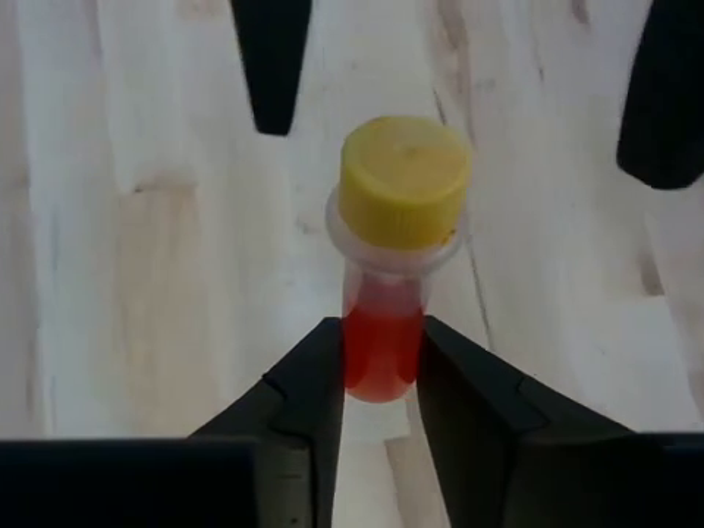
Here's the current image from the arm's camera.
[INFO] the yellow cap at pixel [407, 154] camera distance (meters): 0.06
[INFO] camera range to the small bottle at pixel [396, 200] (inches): 2
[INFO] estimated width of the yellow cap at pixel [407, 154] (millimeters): 16
